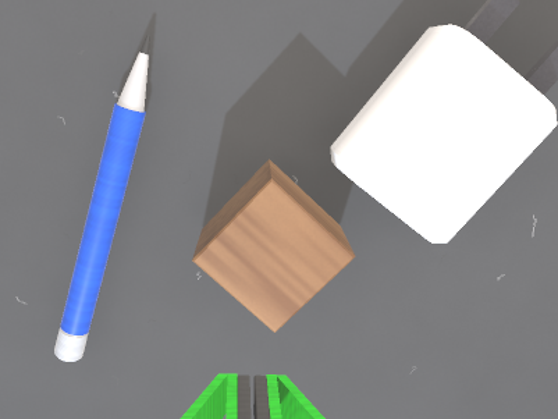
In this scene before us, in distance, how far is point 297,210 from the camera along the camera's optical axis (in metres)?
0.154

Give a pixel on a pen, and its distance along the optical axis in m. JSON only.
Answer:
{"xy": [103, 210], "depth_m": 0.175}

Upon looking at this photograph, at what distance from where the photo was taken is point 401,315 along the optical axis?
0.197m

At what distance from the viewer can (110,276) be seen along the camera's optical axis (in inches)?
7.49

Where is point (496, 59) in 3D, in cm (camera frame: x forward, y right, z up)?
(15.4, 5.5, 3.8)

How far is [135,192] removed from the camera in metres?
0.184

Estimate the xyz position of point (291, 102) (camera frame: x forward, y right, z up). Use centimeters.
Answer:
(17.8, 0.4, 3.3)

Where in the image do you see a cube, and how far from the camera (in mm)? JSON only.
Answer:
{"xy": [272, 247], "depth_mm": 157}

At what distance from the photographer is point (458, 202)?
162 millimetres

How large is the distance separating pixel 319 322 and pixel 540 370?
0.077 m

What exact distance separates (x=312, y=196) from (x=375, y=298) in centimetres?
4.1

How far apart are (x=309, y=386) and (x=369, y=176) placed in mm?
85

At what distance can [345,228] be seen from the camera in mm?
189

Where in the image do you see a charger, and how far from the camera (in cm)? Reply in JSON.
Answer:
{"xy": [451, 124], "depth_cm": 15.6}

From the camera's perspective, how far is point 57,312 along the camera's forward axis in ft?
0.633

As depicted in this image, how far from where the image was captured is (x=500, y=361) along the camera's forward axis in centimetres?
20.3
